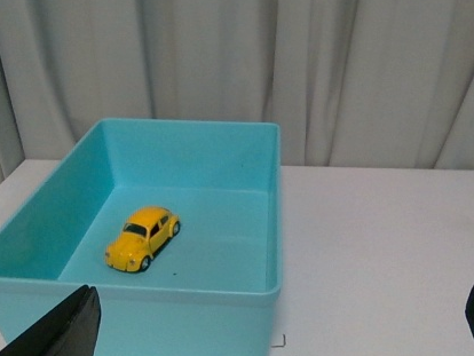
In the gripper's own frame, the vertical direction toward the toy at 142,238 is down.
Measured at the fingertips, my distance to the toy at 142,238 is 389 mm.
